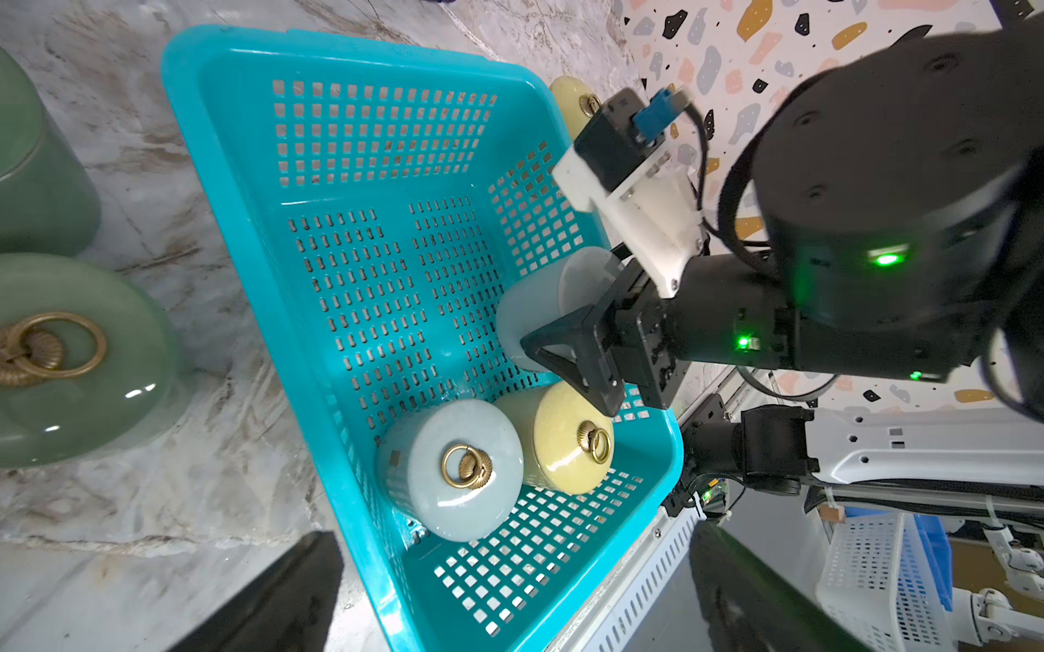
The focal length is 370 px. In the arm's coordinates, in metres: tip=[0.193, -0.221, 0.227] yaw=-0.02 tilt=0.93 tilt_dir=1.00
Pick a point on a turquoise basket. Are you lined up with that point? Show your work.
Turquoise basket: pixel (375, 157)
Going straight down, the gripper lands at: (346, 487)
Error right in the image ~ -0.016 m (as if seen from straight overhead; perspective puts the point's pixel right of the landing spot)
Error up in the image ~ 0.228 m
Image right, in the arm's axes = (cos(yaw), sin(yaw)) = (cos(-0.02), sin(-0.02)) = (1.000, -0.020)
Image up, in the arm's axes = (-sin(yaw), cos(yaw)) = (0.020, 1.000)
Move = error right * image right + error up * image up = -0.016 * (1.000, -0.020) + 0.228 * (0.020, 1.000) = (-0.011, 0.228) m
Goal = tip + move = (0.193, -0.221) + (-0.011, 0.228) = (0.182, 0.007) m
Distance to move = sqrt((-0.011)**2 + 0.228**2) = 0.228 m
Lined up (within 0.02 m)? 0.228 >= 0.02, so no
